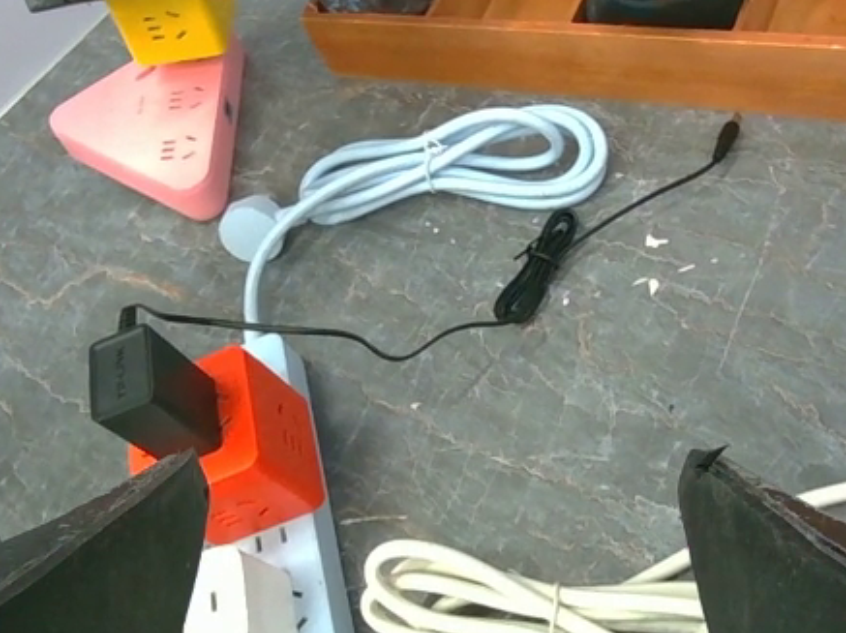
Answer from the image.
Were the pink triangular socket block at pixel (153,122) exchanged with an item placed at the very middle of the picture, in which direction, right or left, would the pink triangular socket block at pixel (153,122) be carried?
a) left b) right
b) right
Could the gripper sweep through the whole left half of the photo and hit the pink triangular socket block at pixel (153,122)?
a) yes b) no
a) yes
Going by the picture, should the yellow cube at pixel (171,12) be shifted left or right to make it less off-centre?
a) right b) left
a) right
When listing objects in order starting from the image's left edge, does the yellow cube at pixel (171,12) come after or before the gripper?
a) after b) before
b) before
